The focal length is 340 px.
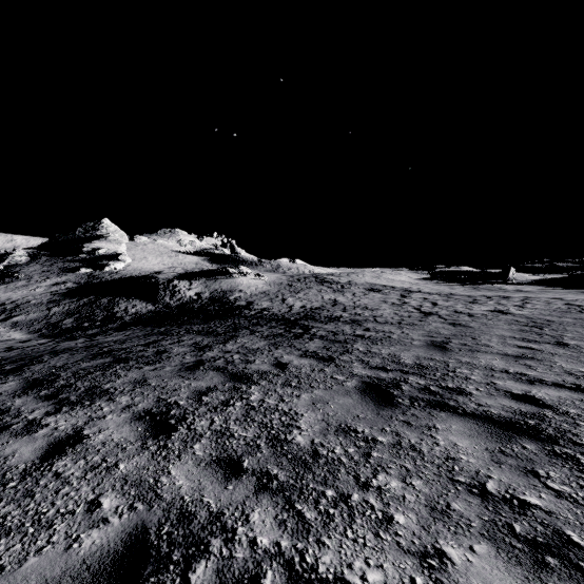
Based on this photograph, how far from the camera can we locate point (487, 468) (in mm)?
3112

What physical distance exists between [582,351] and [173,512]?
896 cm

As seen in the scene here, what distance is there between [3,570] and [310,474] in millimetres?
2161

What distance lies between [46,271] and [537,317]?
59.0m

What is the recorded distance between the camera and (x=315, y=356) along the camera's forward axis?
781 cm

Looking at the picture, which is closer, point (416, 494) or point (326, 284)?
point (416, 494)

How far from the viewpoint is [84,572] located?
6.51 feet

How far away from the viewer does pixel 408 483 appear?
2.89m

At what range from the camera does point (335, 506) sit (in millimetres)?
2601

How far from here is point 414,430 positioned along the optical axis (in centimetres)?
389

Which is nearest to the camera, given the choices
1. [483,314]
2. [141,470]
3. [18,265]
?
[141,470]

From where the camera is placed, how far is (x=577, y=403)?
4.65 metres

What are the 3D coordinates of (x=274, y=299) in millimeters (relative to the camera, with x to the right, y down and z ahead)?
(-1533, 664, 28176)

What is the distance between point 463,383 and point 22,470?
19.2ft

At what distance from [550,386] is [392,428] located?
122 inches

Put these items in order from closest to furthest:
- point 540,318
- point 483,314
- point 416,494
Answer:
point 416,494 < point 540,318 < point 483,314

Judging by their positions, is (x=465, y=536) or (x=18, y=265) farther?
(x=18, y=265)

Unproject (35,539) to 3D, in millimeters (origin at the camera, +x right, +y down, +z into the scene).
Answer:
(-1751, 1683, 2249)

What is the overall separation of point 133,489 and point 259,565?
138 centimetres

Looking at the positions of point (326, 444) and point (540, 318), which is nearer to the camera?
point (326, 444)

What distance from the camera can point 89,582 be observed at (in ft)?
6.30

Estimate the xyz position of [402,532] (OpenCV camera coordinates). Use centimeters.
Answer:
(72, 160, 234)

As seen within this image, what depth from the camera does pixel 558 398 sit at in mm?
4817
